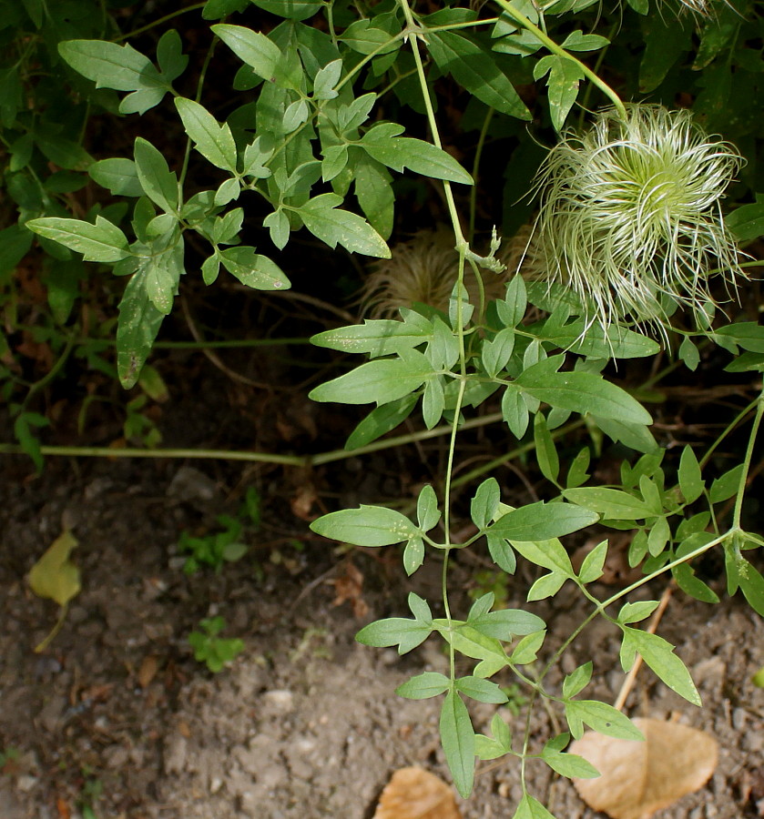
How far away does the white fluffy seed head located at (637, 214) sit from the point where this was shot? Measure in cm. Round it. around 29cm
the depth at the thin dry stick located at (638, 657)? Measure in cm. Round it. around 41cm
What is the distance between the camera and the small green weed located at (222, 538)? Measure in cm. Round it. around 45cm
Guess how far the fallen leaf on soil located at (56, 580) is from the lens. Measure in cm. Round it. around 45cm
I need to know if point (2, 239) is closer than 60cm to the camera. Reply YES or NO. YES
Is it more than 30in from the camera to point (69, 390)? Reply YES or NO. NO
